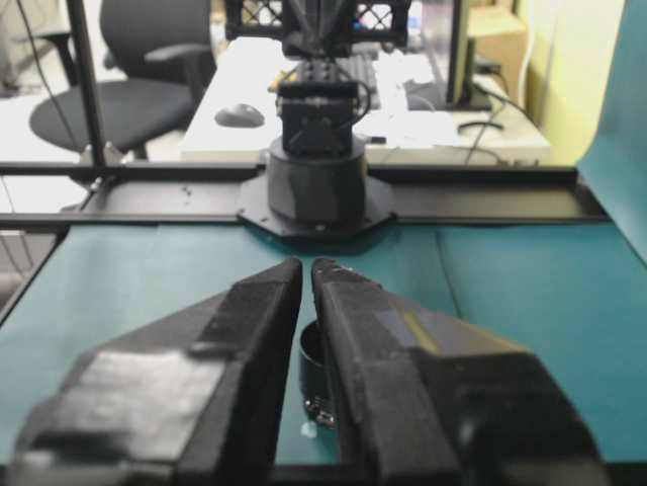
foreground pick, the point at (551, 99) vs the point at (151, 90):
The point at (551, 99)
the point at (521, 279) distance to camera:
73 centimetres
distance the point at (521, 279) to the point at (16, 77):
369 centimetres
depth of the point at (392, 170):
97 centimetres
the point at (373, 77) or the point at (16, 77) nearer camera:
The point at (373, 77)
